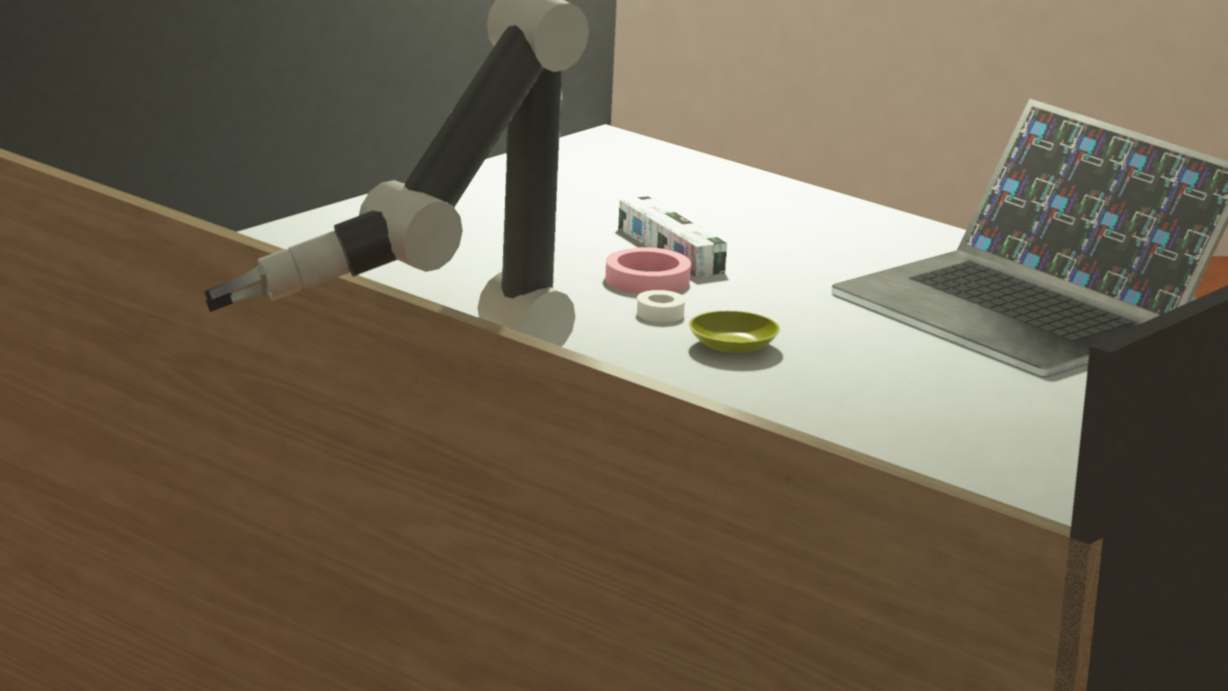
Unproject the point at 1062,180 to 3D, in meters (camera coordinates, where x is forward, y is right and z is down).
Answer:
(3.863, 0.554, -0.204)

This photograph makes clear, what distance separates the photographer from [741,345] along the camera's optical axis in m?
3.552

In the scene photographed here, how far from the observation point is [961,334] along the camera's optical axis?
364.0cm

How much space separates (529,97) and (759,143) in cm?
332.0

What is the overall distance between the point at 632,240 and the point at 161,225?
805 mm

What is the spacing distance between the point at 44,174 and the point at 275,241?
0.501 meters

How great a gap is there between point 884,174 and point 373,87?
269.5 centimetres

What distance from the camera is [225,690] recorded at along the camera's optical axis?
3433 millimetres

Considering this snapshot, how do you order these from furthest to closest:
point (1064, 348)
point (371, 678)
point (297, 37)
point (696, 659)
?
point (297, 37)
point (1064, 348)
point (371, 678)
point (696, 659)

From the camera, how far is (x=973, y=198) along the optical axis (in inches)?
260.57

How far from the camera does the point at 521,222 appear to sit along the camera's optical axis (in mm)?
3262

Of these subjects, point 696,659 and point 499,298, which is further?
point 499,298

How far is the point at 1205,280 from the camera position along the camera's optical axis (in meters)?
6.596

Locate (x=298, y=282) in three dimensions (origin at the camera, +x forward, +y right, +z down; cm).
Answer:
(304.3, -30.7, -6.1)

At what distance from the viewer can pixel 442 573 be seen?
10.345 ft

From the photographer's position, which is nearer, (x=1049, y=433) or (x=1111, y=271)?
(x=1049, y=433)

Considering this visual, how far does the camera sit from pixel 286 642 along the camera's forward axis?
334.3cm
